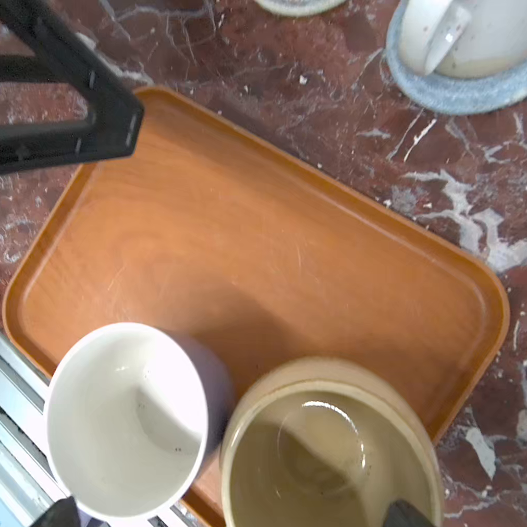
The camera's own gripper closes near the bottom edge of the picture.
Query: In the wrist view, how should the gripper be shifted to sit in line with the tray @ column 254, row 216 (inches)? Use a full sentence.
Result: Before approaching the tray @ column 254, row 216, the arm must first move 0.9 inches right and 1.2 inches up.
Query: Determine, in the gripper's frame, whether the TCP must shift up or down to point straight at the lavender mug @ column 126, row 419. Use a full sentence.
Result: In the gripper's own frame, the vertical direction toward the lavender mug @ column 126, row 419 is down.
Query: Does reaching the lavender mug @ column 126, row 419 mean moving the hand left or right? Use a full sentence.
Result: The lateral correction needed for the lavender mug @ column 126, row 419 is to the left.
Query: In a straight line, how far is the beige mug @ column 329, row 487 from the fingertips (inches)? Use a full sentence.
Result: The distance from the fingertips to the beige mug @ column 329, row 487 is 5.6 inches.
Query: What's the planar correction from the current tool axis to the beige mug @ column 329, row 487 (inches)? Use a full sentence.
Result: To line the gripper up with the beige mug @ column 329, row 487 in its own frame, it should move 2.5 inches right and 3.7 inches down.
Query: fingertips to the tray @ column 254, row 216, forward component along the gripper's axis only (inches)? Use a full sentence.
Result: The forward offset of the tray @ column 254, row 216 from the gripper's fingertips along the gripper's axis is 7.7 inches.
